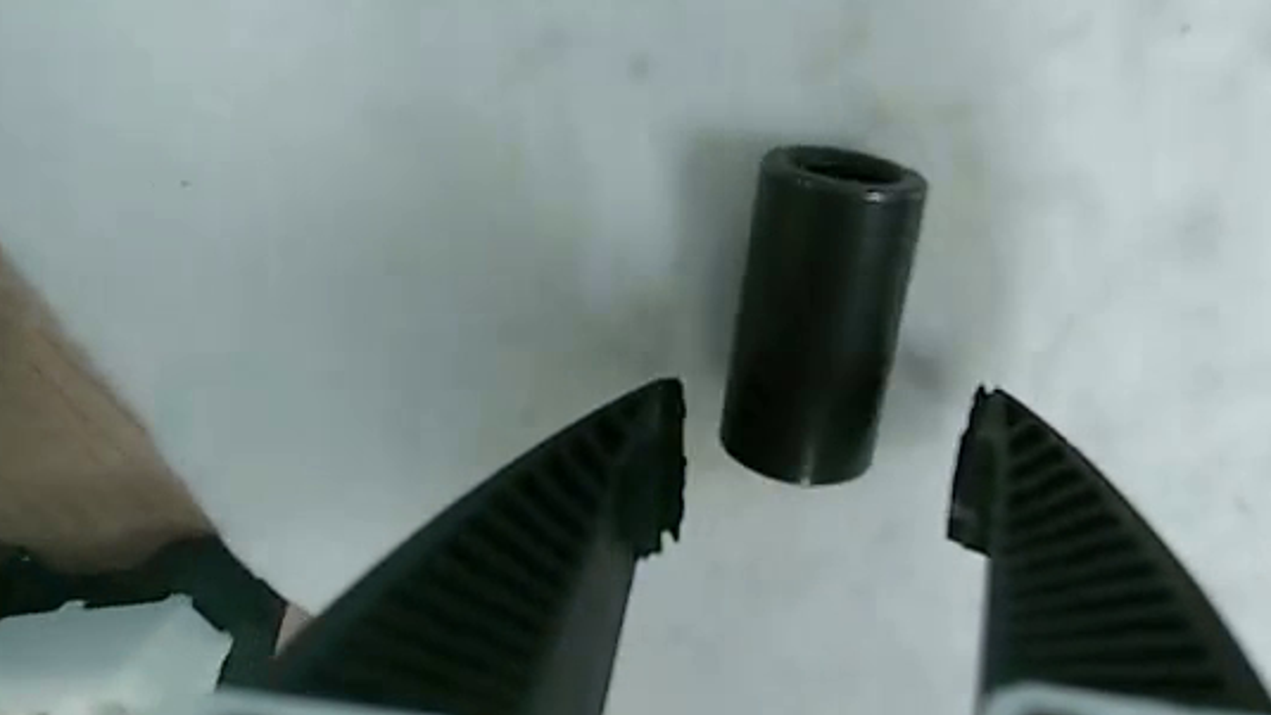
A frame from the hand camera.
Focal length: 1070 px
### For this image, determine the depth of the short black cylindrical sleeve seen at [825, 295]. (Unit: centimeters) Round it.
11

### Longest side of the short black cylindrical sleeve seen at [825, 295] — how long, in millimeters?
36

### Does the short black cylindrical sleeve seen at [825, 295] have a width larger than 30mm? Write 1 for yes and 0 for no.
0

